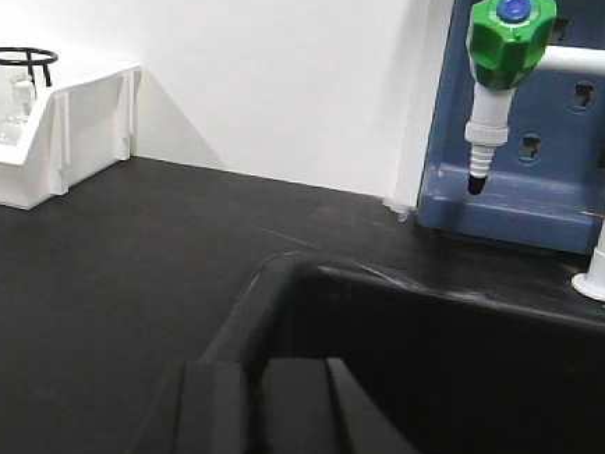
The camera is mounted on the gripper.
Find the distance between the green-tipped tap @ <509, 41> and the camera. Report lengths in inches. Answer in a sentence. The range from the camera to the green-tipped tap @ <509, 41> is 14.9 inches.
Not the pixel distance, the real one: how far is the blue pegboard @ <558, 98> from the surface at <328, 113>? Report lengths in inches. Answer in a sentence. The real-world distance between the blue pegboard @ <558, 98> and the surface at <328, 113> is approximately 9.0 inches.
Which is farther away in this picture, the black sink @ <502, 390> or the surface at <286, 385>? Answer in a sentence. Depth comparison of the black sink @ <502, 390> and the surface at <286, 385>: the farther is the black sink @ <502, 390>.
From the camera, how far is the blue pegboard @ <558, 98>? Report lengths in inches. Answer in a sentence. The camera is separated from the blue pegboard @ <558, 98> by 26.5 inches.
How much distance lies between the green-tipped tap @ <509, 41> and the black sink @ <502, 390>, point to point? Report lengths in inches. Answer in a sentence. The distance separating the green-tipped tap @ <509, 41> and the black sink @ <502, 390> is roughly 12.0 inches.
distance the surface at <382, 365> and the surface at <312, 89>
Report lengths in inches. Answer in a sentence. The 3D distance between the surface at <382, 365> and the surface at <312, 89> comes to 12.5 inches.
